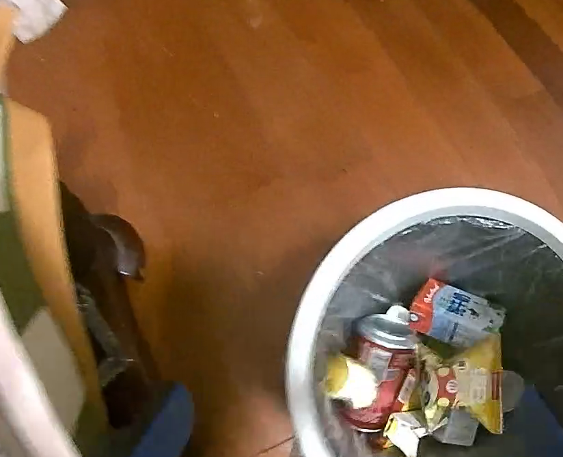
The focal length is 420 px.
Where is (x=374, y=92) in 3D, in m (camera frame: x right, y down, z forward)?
(0.138, -0.213, 0.619)

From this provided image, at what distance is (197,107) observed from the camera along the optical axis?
0.627 meters

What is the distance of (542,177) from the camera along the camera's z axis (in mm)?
559

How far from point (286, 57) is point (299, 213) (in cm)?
27.4

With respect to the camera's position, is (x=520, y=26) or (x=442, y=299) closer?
(x=442, y=299)

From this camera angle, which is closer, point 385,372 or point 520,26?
point 385,372

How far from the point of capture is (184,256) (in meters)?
0.551

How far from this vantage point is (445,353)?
35.8 centimetres

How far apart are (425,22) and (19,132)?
26.53 inches

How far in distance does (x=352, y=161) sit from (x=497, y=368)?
355mm

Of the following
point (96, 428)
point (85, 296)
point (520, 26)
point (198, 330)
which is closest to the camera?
point (96, 428)

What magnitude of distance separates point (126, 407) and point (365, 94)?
0.543 m

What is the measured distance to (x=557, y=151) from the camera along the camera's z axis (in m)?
0.574

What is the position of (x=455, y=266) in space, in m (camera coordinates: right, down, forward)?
(0.158, 0.034, 0.359)

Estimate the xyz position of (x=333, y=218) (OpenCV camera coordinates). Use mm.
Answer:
(69, -14, 556)

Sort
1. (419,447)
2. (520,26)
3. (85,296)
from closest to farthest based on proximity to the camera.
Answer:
(419,447)
(85,296)
(520,26)

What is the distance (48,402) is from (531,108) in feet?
2.437

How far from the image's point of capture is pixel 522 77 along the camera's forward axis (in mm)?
623

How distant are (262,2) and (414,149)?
0.400m

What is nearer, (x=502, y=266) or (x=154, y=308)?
(x=502, y=266)

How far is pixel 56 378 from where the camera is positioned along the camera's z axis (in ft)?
0.804

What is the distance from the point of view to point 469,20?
671mm

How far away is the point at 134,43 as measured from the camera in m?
0.686
